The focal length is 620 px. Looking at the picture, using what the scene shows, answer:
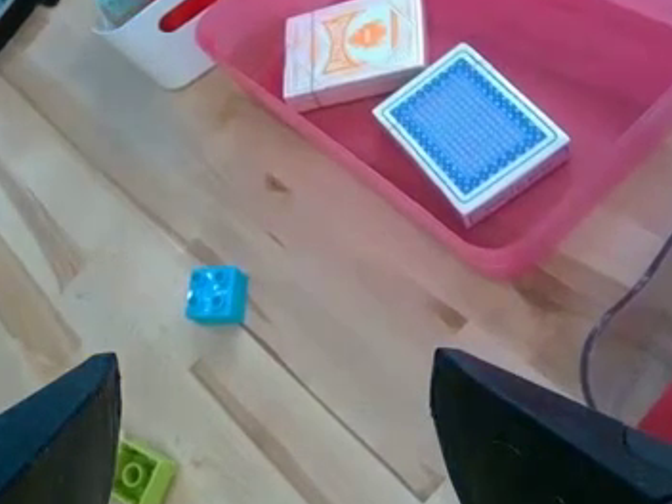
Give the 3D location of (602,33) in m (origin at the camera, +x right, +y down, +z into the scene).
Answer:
(0.147, -0.123, 0.386)

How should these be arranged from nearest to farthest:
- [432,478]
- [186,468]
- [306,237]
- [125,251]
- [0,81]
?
[432,478] → [186,468] → [306,237] → [125,251] → [0,81]

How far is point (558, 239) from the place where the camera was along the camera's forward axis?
337mm

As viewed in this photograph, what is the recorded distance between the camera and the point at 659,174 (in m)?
0.347

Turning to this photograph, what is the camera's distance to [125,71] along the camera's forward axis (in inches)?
20.01

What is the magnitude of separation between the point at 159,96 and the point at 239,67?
84mm

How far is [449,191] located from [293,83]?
0.442 feet

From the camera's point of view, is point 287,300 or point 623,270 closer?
point 623,270

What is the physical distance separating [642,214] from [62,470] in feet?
1.083

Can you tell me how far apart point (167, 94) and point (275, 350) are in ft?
0.769

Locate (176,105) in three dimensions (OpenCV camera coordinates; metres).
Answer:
(-0.124, -0.113, 0.475)

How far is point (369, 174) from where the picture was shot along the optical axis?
0.335m

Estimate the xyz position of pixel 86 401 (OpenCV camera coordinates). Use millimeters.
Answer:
(-34, 20, 80)

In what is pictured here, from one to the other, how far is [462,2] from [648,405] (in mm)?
265

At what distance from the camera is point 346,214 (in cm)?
39.3

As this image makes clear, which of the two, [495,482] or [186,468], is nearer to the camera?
[495,482]

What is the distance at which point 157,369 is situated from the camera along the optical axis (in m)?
0.393

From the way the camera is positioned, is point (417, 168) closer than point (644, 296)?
No

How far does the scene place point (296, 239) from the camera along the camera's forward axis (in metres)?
0.397

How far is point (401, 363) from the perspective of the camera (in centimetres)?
34.8

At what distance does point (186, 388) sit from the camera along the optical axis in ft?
1.252

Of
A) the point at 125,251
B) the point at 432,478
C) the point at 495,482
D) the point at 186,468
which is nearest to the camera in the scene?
the point at 495,482

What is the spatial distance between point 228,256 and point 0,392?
204mm
